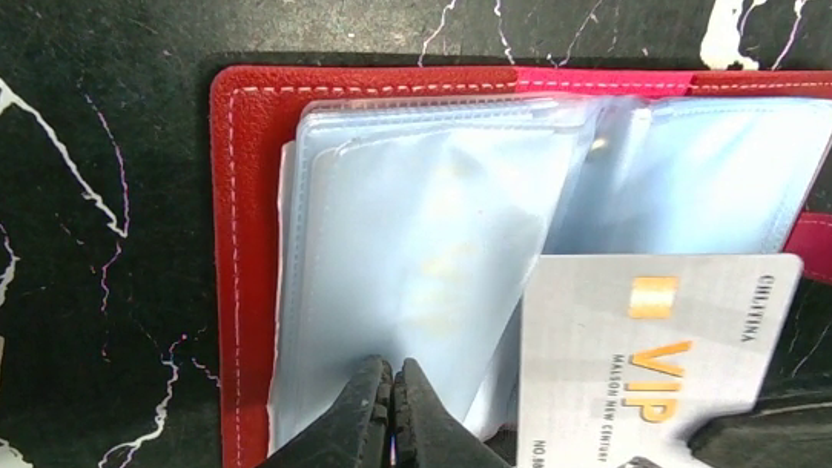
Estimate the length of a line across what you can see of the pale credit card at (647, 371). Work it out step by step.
Actual size ≈ 5.6 cm
Endpoints: (521, 371), (765, 371)
Apparent size = 765 - 521 = 244 px
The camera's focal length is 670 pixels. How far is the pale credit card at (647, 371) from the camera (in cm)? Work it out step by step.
Depth = focal length × actual size / apparent size = 670 × 5.6 / 244 = 15.4 cm
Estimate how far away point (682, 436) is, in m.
0.164
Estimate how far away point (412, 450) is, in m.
0.088
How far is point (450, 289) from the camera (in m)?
0.142
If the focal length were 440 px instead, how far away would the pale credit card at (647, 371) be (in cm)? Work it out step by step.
Depth = focal length × actual size / apparent size = 440 × 5.6 / 244 = 10.1 cm
